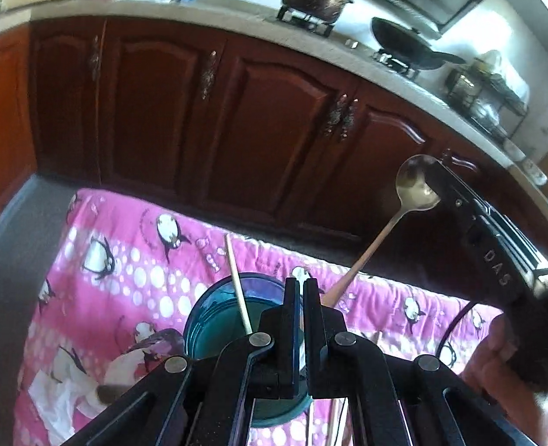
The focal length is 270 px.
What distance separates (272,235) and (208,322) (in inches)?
37.61

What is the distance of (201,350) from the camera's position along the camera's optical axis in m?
0.203

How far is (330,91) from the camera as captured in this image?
2.316 feet

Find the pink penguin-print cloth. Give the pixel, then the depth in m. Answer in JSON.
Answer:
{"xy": [118, 252], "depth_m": 0.300}

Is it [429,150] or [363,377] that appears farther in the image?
[429,150]

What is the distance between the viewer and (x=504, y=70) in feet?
2.579

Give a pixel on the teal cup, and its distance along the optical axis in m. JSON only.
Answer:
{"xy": [214, 322], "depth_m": 0.220}

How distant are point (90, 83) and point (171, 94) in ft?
1.042

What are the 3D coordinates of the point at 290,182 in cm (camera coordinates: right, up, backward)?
(5.8, 14.4, -95.5)

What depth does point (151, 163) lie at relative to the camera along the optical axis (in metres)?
0.894

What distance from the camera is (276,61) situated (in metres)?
0.648

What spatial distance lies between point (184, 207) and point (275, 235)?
1.332ft

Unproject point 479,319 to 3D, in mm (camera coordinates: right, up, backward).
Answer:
(412, -200, -402)

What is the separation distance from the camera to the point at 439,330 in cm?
38.1

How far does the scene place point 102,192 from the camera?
1.115ft

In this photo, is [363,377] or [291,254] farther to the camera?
[291,254]

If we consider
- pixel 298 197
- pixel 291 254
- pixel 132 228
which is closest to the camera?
pixel 132 228

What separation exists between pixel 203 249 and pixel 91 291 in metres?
0.159

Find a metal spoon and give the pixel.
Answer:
(416,187)

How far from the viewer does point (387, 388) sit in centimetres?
5.5
